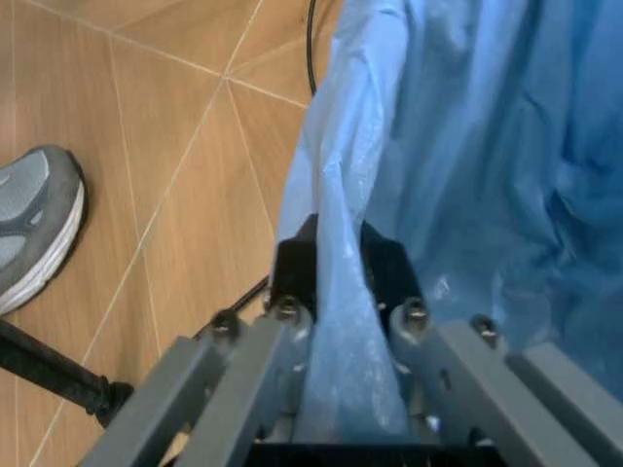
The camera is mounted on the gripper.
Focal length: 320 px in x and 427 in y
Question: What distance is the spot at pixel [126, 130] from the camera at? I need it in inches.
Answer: About 15.2 in.

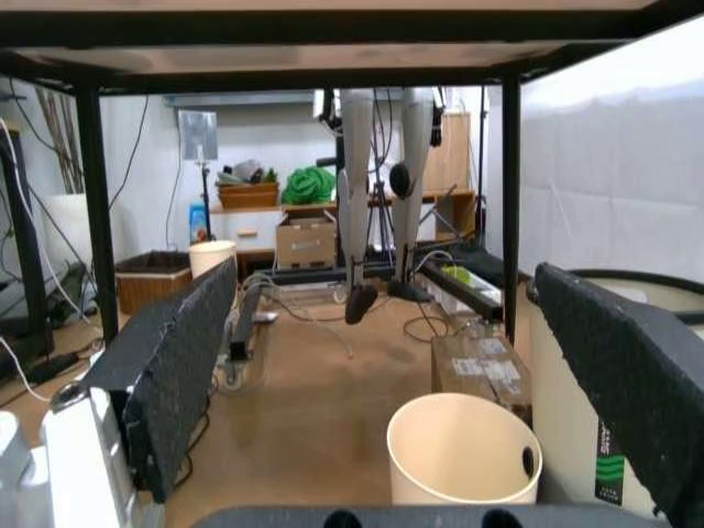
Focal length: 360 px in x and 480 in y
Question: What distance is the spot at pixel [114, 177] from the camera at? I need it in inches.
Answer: About 95.0 in.

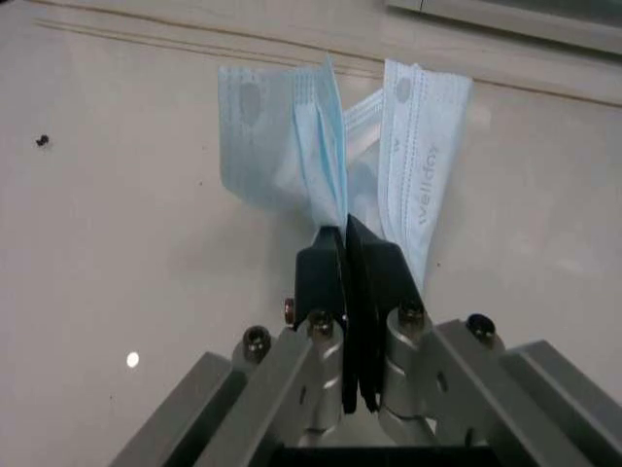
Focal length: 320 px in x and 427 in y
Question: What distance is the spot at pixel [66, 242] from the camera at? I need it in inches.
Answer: About 4.9 in.

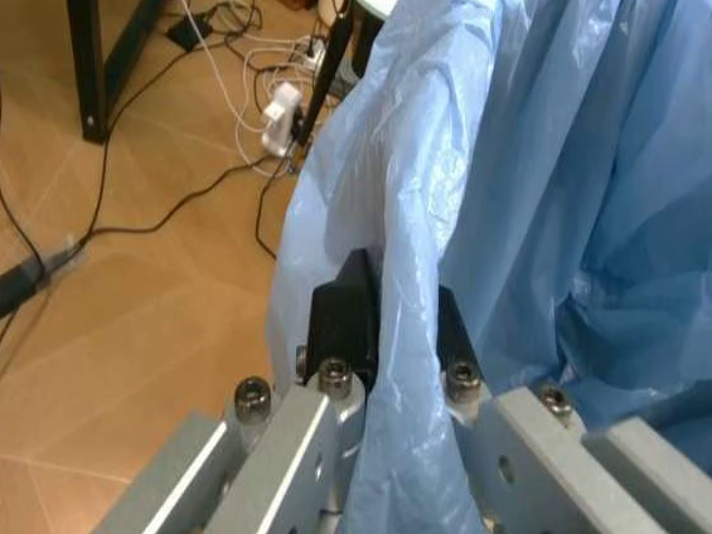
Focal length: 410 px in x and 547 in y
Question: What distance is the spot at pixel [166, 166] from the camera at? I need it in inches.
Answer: About 44.3 in.

